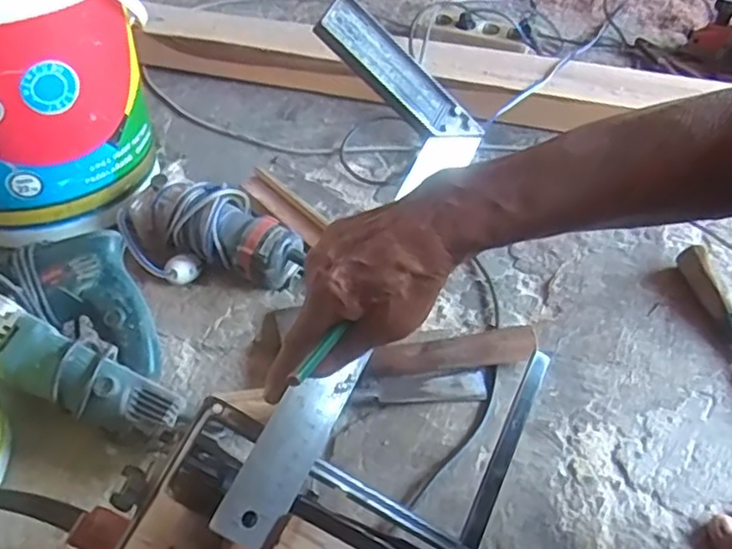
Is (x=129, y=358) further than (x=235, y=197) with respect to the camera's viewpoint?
No

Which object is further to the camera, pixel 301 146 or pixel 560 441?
pixel 301 146

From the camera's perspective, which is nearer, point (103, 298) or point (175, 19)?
point (103, 298)

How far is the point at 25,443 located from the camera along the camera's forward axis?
0.685 m

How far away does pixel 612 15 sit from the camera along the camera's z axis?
1306 mm

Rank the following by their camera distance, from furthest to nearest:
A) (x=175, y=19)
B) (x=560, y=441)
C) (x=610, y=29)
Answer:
(x=610, y=29) → (x=175, y=19) → (x=560, y=441)

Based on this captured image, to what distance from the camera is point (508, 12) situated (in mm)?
1189

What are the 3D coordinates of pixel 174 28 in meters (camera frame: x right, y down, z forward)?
(-0.308, -0.396, 1.091)

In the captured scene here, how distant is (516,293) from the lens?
820 mm

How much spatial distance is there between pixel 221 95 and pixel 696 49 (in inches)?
32.74

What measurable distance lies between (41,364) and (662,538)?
596mm

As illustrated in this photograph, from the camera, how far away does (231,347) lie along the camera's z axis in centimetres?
76.5

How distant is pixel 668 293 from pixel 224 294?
21.17 inches

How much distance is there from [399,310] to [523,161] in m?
0.116

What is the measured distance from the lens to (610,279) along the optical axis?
82.0cm

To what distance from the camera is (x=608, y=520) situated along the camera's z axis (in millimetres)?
619

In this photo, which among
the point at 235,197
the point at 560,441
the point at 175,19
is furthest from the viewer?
the point at 175,19

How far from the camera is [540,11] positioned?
1.297m

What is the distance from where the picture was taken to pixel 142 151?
2.818ft

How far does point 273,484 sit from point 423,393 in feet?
1.063

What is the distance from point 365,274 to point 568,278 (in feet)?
1.645

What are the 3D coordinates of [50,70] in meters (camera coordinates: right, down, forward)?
(-0.330, -0.213, 0.712)

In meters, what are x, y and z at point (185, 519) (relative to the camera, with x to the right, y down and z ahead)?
(-0.109, 0.148, 0.409)
